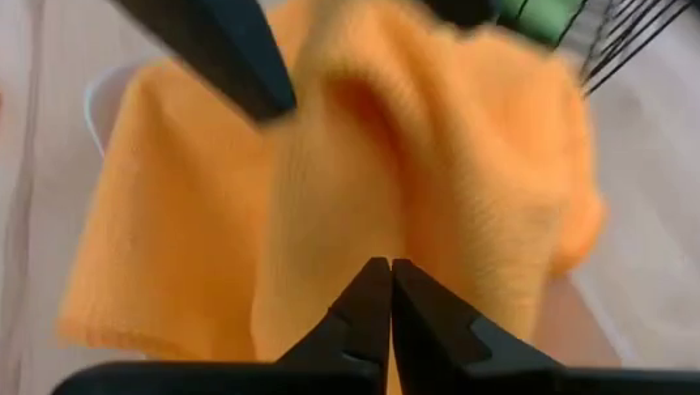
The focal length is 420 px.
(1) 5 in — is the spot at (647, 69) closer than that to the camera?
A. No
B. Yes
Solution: A
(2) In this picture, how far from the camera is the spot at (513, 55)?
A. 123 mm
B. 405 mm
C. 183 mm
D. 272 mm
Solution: A
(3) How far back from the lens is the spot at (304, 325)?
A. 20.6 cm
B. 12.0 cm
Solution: B
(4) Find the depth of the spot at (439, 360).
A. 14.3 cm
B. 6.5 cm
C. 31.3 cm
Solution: B
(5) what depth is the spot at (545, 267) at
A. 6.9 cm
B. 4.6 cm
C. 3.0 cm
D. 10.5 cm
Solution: D
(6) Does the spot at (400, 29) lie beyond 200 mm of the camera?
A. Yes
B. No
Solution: B
